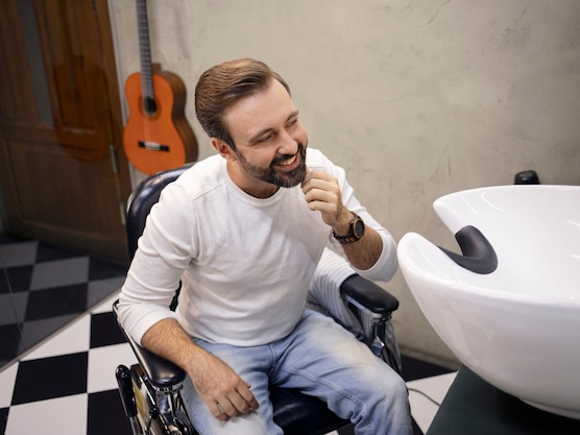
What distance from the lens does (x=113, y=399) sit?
83.6 inches

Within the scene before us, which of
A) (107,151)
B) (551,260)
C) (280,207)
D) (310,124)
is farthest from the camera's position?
(107,151)

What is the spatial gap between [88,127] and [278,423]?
2004 millimetres

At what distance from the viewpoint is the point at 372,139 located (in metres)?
2.10

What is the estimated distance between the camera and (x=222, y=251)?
132cm

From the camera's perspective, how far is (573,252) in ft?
3.55

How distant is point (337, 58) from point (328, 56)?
0.04 meters

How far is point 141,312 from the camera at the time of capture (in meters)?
1.29

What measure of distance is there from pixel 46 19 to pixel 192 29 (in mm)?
682

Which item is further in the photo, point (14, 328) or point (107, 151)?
point (107, 151)

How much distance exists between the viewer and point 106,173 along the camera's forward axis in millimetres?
2889

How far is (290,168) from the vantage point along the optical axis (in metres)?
1.24

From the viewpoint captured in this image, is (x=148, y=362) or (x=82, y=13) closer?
(x=148, y=362)

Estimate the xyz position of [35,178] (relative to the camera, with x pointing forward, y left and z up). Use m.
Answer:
(2.57, 1.24, 0.19)

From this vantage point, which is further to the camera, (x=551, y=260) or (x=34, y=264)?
(x=34, y=264)

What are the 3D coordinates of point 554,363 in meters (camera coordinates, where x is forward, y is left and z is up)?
(0.69, -0.34, -0.19)

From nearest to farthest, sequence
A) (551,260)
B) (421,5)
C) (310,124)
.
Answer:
(551,260) < (421,5) < (310,124)

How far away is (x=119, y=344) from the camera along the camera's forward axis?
2.48 meters

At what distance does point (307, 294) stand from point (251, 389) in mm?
378

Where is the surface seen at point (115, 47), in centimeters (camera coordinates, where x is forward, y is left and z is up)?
(267, 88, 86)

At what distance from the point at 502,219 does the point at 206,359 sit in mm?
727

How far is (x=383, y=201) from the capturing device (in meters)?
2.17

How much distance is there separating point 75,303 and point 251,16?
5.49 feet
